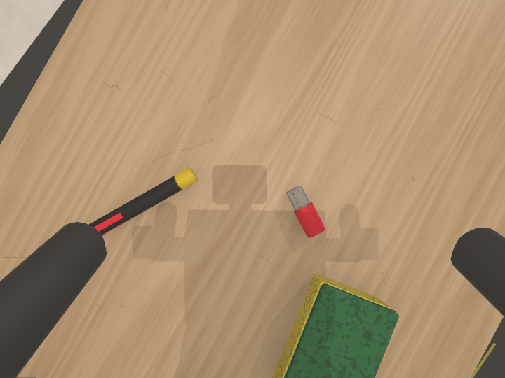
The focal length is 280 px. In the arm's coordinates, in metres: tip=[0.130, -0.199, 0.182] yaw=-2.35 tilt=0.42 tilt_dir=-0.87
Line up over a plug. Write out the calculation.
Plug: pixel (305, 212)
Where the gripper would land: (256, 210)
Gap right in the image ~ 0.036 m
Gap up in the image ~ 0.000 m
Image right, in the arm's axes = (cos(yaw), sin(yaw)) = (cos(-2.35), sin(-2.35)) = (-0.703, -0.711)
Image up, in the arm's axes = (-sin(yaw), cos(yaw)) = (0.711, -0.703)
Move = gap right * image right + gap up * image up = 0.036 * (-0.703, -0.711) + 0.000 * (0.711, -0.703) = (-0.025, -0.026) m
Goal = tip + move = (0.130, -0.199) + (-0.025, -0.026) = (0.105, -0.225) m
Length of the move = sqrt((-0.025)**2 + (-0.026)**2) = 0.036 m
Lined up already (within 0.02 m)? 0.036 >= 0.02, so no
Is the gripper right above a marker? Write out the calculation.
Marker: pixel (144, 201)
Where the gripper would land: (256, 210)
Gap right in the image ~ -0.079 m
Gap up in the image ~ 0.008 m
Image right, in the arm's axes = (cos(yaw), sin(yaw)) = (cos(-2.35), sin(-2.35)) = (-0.703, -0.711)
Image up, in the arm's axes = (-sin(yaw), cos(yaw)) = (0.711, -0.703)
Move = gap right * image right + gap up * image up = -0.079 * (-0.703, -0.711) + 0.008 * (0.711, -0.703) = (0.061, 0.051) m
Goal = tip + move = (0.130, -0.199) + (0.061, 0.051) = (0.191, -0.148) m
Length of the move = sqrt(0.061**2 + 0.051**2) = 0.080 m
Lined up (within 0.02 m)? 0.080 >= 0.02, so no
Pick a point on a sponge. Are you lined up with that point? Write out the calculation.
Sponge: pixel (337, 334)
Where the gripper would land: (256, 210)
Gap right in the image ~ 0.055 m
Gap up in the image ~ -0.081 m
Image right, in the arm's axes = (cos(yaw), sin(yaw)) = (cos(-2.35), sin(-2.35)) = (-0.703, -0.711)
Image up, in the arm's axes = (-sin(yaw), cos(yaw)) = (0.711, -0.703)
Move = gap right * image right + gap up * image up = 0.055 * (-0.703, -0.711) + (-0.081) * (0.711, -0.703) = (-0.096, 0.018) m
Goal = tip + move = (0.130, -0.199) + (-0.096, 0.018) = (0.034, -0.181) m
Length of the move = sqrt((-0.096)**2 + 0.018**2) = 0.098 m
Lined up (within 0.02 m)? 0.098 >= 0.02, so no
